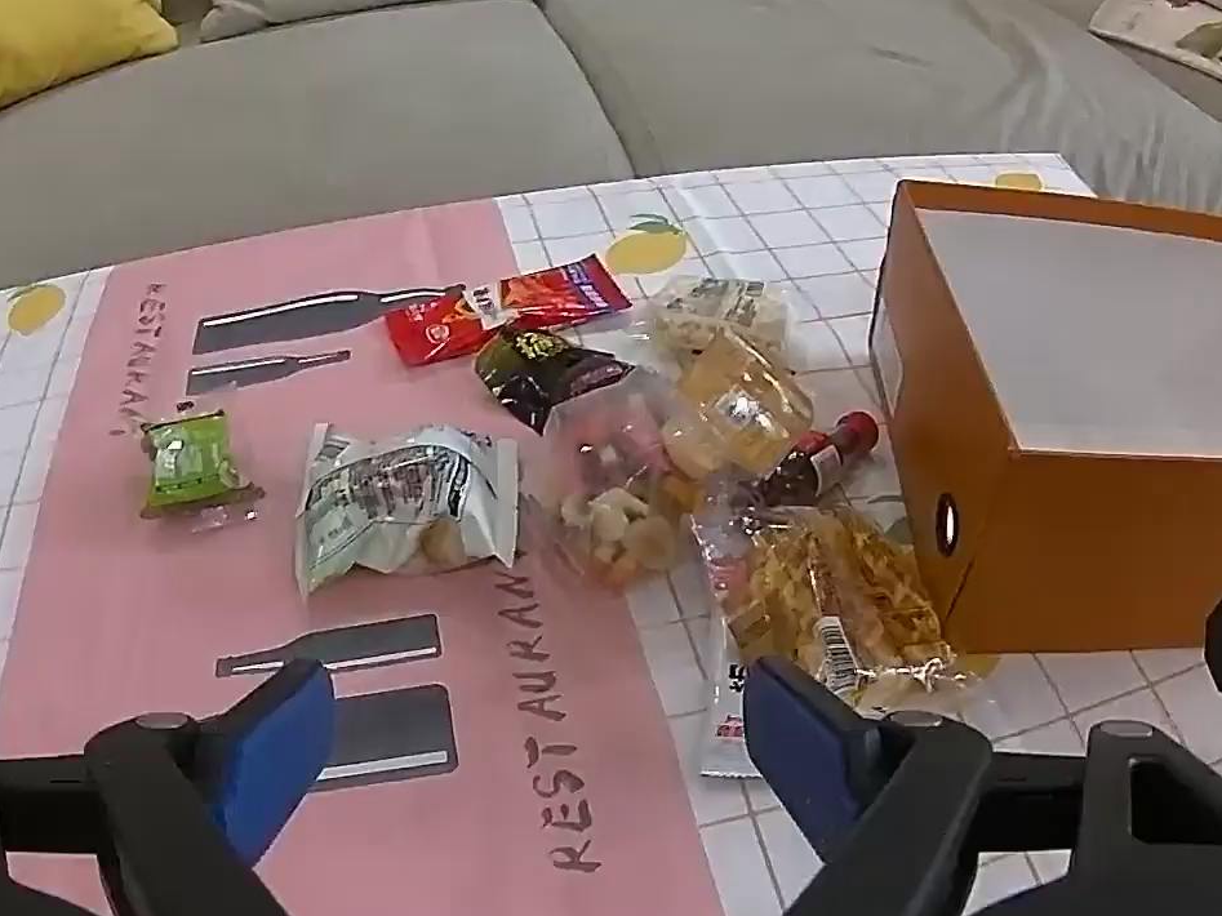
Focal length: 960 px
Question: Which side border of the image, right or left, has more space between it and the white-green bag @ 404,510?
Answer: Right

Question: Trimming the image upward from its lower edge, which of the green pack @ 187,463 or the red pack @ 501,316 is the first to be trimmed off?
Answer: The green pack

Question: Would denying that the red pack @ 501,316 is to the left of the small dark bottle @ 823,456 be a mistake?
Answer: Yes

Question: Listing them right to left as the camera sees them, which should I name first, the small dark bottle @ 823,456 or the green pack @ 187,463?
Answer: The small dark bottle

